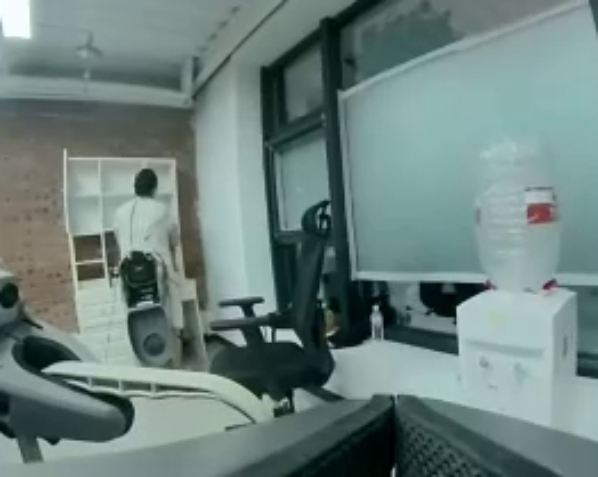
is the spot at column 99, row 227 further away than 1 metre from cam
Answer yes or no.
yes
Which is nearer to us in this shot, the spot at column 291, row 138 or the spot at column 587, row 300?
The nearer one is the spot at column 587, row 300.
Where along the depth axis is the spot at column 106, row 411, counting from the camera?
It's roughly 0.21 metres from the lens.
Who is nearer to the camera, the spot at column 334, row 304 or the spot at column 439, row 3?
The spot at column 439, row 3, it seems.
